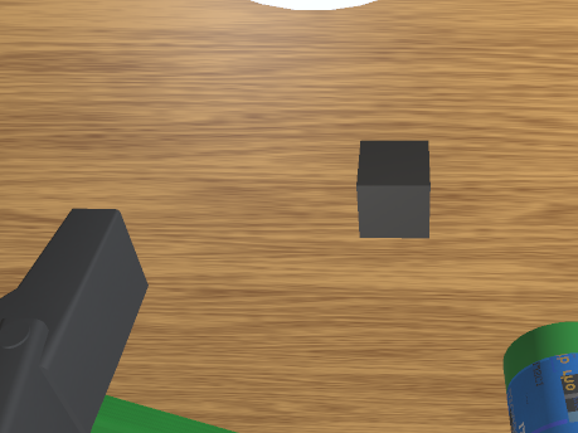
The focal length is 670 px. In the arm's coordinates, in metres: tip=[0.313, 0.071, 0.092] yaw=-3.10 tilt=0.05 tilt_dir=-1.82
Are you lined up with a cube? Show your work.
Cube: at (393, 189)
Where the gripper would land: (376, 37)
Gap right in the image ≈ 0.005 m
Gap up in the image ≈ -0.039 m
Image right, in the arm's axes = (cos(yaw), sin(yaw)) = (cos(-3.10), sin(-3.10)) = (-0.999, -0.042)
Image up, in the arm's axes = (-sin(yaw), cos(yaw)) = (0.042, -0.999)
Move = gap right × image right + gap up × image up = 0.005 × (-0.999, -0.042) + (-0.039) × (0.042, -0.999) = (-0.007, 0.039) m
Goal = tip + move = (0.313, 0.071) + (-0.007, 0.039) = (0.306, 0.110) m
Distance to move = √((-0.007)² + 0.039²) = 0.040 m
Lined up (within 0.02 m)? 0.040 ≥ 0.02, so no
